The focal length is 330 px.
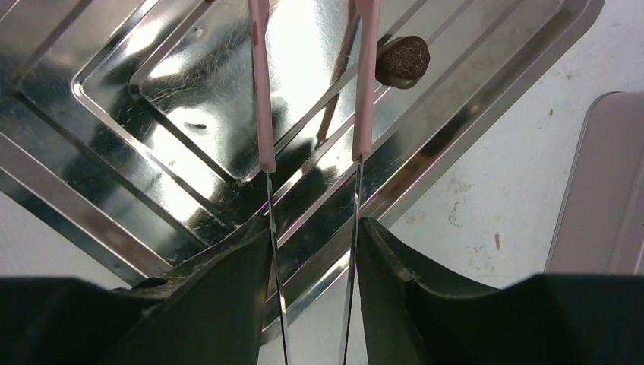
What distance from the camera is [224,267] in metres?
0.09

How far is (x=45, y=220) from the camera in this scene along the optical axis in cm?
18.7

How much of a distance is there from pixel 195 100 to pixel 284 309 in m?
0.14

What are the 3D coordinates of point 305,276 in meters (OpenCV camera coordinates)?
(-0.009, 0.064, 0.223)

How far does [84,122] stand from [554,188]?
314 mm

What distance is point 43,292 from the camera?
0.03 m

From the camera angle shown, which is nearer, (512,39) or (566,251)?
(512,39)

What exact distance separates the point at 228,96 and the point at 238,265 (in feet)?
0.44

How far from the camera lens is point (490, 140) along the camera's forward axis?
0.739 ft

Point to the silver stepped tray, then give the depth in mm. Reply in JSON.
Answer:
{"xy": [114, 175], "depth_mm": 197}

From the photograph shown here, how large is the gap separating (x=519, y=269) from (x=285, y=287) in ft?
0.58

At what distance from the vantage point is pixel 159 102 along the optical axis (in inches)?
7.58

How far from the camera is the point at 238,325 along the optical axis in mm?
86

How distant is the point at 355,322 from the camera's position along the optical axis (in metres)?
0.24

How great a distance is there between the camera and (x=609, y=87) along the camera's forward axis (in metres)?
0.23

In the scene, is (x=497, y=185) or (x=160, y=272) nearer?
(x=160, y=272)

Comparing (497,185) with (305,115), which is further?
(497,185)

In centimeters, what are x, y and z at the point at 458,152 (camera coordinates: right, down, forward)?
(9.0, -1.9, 21.4)
